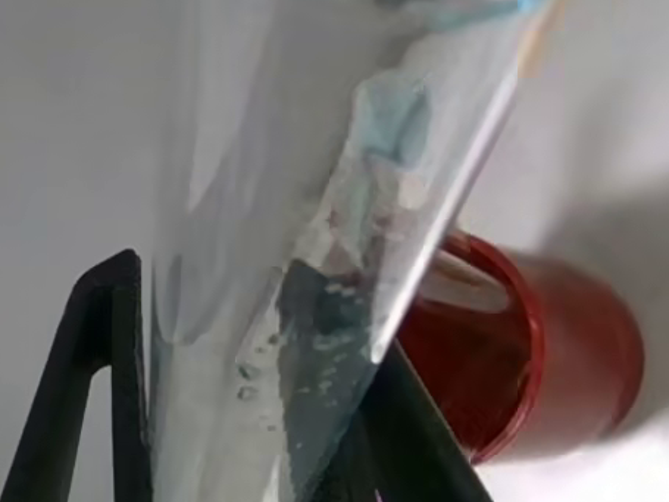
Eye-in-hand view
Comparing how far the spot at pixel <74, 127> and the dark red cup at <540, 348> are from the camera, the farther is the spot at pixel <74, 127>.
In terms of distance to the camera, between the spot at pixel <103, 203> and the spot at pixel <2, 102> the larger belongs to the spot at pixel <103, 203>.
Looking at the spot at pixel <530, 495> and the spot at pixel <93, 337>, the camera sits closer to the spot at pixel <93, 337>.
